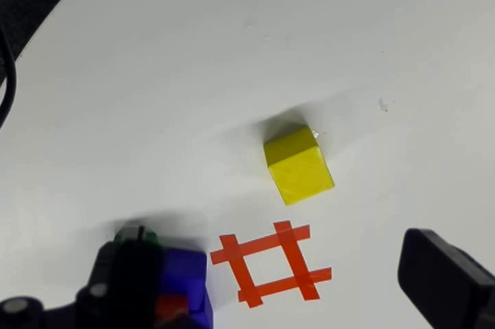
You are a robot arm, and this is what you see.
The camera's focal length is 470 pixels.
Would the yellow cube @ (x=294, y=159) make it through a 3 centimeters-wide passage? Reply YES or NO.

NO

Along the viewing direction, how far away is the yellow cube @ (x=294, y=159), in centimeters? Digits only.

43.4

